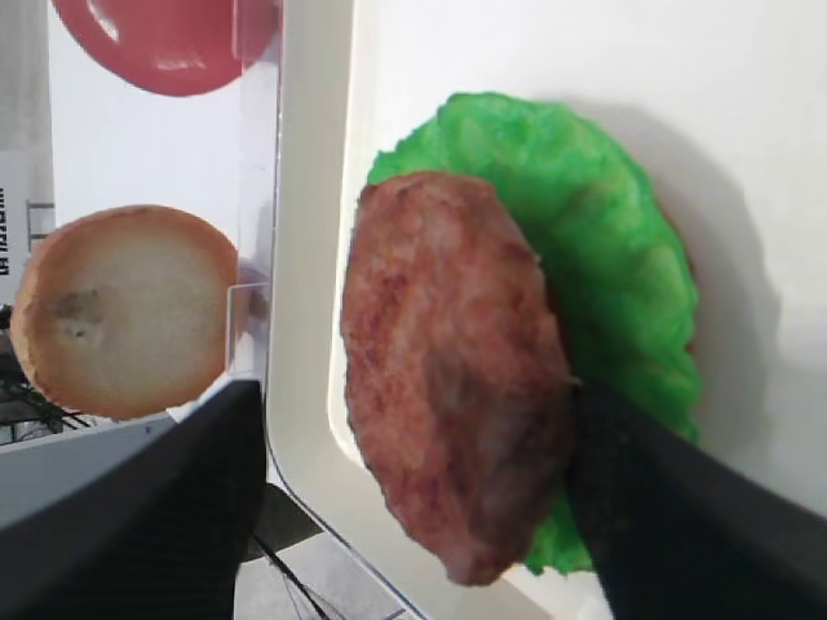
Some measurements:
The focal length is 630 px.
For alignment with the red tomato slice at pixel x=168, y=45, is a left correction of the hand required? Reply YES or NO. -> YES
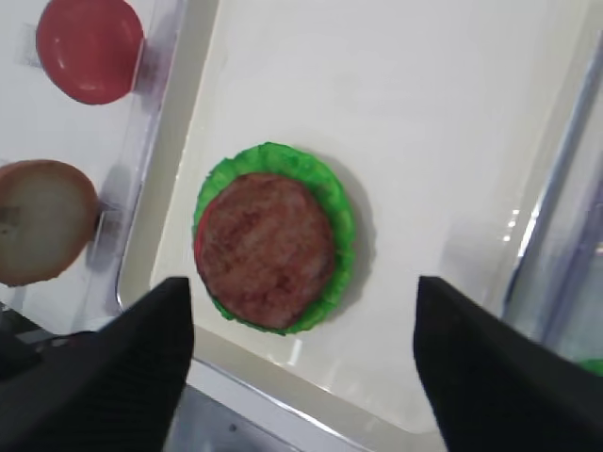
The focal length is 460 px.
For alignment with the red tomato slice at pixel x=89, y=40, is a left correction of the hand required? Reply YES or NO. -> YES
